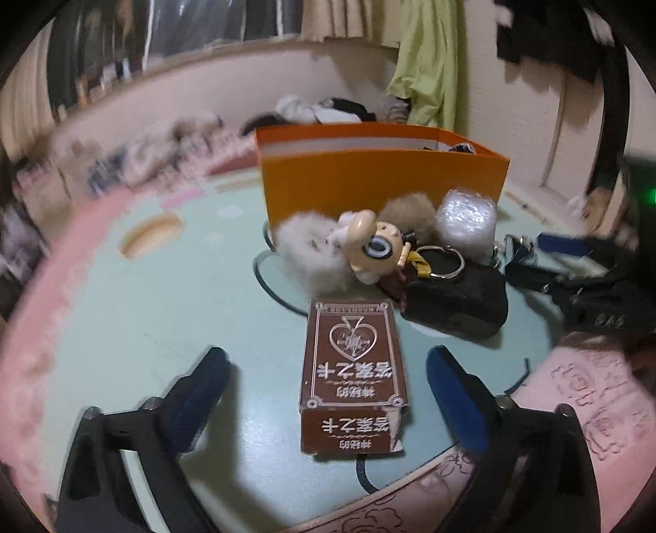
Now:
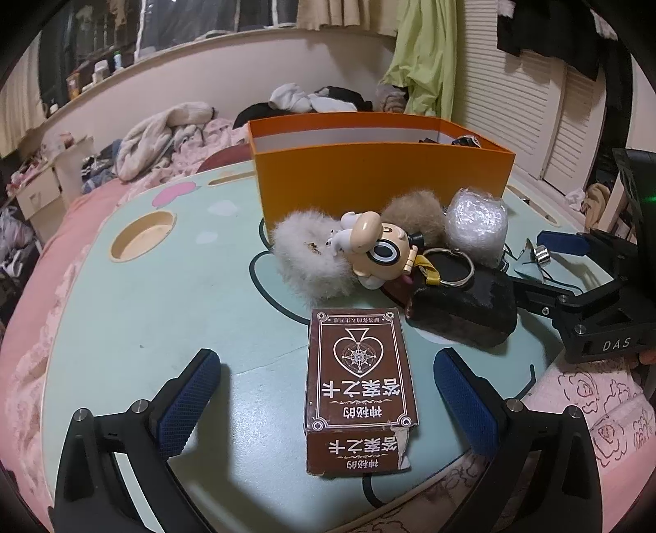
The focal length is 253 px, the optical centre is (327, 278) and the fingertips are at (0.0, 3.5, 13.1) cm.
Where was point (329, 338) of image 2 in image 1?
[326, 325]
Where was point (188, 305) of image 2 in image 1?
[194, 302]
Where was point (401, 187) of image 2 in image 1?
[398, 191]
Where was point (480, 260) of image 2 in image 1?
[472, 258]
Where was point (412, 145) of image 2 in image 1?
[410, 152]
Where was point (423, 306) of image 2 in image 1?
[416, 300]
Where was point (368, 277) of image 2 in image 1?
[364, 271]
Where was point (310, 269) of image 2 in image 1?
[309, 264]
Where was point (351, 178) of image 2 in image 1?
[350, 184]
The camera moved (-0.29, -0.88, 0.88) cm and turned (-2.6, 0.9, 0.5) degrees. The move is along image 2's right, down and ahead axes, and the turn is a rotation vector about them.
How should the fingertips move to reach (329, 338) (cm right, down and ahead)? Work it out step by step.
Match in image 1: (326, 325)
Lens distortion: small
Corrected for the turn = (326, 325) rotated by (2.6, -0.9, -0.5) degrees = (322, 313)
Shift in y = 313 - 338 = -25 px
Pixels from centre = 313 - 278 = 35 px
Depth = (focal length * move down - pixels from centre * move ahead) / shift = (253 * (-0.88) - 35 * 0.88) / (-25) = (-222.64 - 30.8) / (-25) = -253.44 / (-25) = 10.1 cm
Right of the camera = (x - centre x) * depth / focal length = (329 - 327) * 10.1 / 253 = 0.1 cm
Down from the camera = (y - centre y) * depth / focal length = (338 - 278) * 10.1 / 253 = 2.4 cm
Offset = (right, down, depth) - fingertips = (0.1, 2.4, 10.1) - (0.0, 3.5, 13.1) = (0.1, -1.1, -3.0) cm
Between the fingers? maybe
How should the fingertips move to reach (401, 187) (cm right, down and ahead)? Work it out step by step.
Match in image 1: (398, 191)
Lens distortion: small
Corrected for the turn = (398, 191) rotated by (2.6, -0.9, -0.5) degrees = (394, 178)
Shift in y = 178 - 187 = -9 px, too small to triangulate
Depth: about 15.9 cm
Right of the camera: about 5.0 cm
Down from the camera: about -6.1 cm
Offset = (right, down, depth) - fingertips = (5.0, -6.1, 15.9) - (0.0, 3.5, 13.1) = (5.0, -9.6, 2.8) cm
Between the fingers? no
